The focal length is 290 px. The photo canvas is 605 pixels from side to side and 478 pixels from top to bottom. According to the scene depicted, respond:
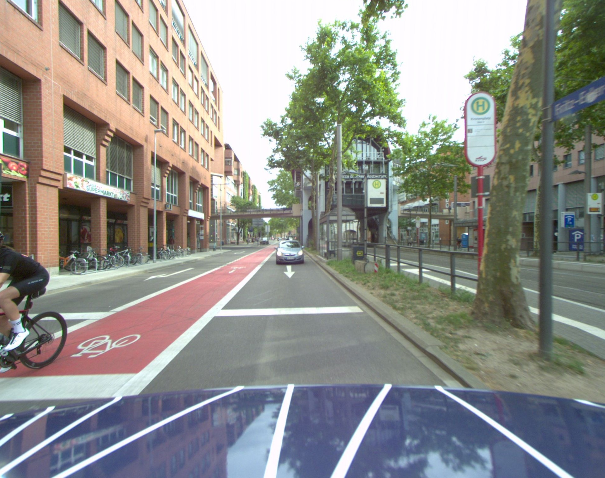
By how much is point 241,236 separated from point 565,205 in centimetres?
6196

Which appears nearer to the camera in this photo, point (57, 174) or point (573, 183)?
point (57, 174)

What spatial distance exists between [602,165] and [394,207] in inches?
851

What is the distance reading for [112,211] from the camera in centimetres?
2033

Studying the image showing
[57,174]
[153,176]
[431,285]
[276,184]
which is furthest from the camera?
[276,184]

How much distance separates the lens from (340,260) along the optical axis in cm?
1502

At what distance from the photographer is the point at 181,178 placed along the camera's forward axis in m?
25.2

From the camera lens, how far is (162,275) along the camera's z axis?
1364cm

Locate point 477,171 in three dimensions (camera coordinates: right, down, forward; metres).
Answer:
(3.15, -1.22, 5.34)

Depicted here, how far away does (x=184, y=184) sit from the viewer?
25.2 metres

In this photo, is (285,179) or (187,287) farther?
(285,179)

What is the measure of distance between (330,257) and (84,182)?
1356cm

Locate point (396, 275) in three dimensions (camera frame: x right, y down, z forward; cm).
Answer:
(326, 127, 1020)

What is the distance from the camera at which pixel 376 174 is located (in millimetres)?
38407

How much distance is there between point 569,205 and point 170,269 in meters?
36.2

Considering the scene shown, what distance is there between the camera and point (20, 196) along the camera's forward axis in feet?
33.0

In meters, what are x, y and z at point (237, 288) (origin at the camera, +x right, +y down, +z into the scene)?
(-2.25, 1.70, 9.65)

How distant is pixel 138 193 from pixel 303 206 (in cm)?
2755

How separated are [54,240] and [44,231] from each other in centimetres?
58

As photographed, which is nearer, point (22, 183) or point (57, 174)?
point (22, 183)

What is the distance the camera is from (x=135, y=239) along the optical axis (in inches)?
693

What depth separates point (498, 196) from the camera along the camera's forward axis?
434cm

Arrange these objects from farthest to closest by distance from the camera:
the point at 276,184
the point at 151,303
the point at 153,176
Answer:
the point at 276,184
the point at 153,176
the point at 151,303
